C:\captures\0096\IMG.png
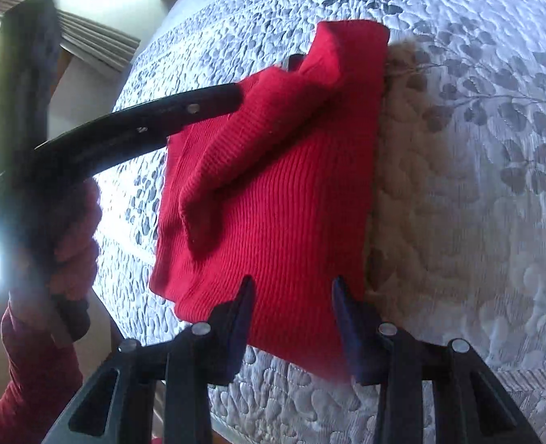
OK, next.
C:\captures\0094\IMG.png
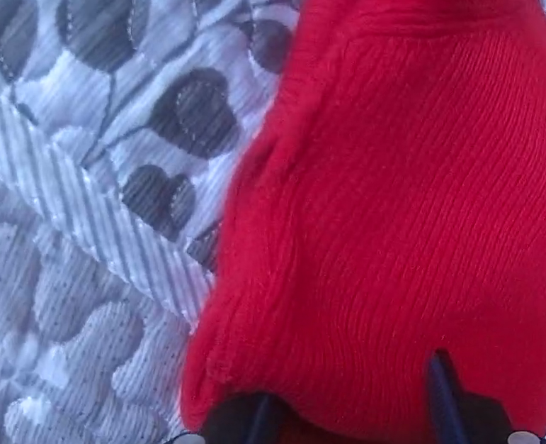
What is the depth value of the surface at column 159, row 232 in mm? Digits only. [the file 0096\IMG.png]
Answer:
292
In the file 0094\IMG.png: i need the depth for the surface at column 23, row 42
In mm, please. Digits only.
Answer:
93
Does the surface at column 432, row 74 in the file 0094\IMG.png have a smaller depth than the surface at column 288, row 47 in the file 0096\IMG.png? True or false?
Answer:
True
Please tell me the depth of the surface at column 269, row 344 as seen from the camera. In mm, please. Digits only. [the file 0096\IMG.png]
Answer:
141
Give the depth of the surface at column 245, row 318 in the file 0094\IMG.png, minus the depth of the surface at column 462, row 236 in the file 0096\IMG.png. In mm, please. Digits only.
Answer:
-22
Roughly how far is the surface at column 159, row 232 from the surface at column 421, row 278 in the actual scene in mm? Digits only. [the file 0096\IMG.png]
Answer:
285
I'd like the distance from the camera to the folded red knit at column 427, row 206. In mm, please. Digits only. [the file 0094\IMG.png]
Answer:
131
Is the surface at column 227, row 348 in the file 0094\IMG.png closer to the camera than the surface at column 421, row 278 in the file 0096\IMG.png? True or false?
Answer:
True
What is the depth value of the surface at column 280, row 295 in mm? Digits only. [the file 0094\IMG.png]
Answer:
107
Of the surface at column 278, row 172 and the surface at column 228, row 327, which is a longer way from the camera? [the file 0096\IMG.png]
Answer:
surface at column 278, row 172
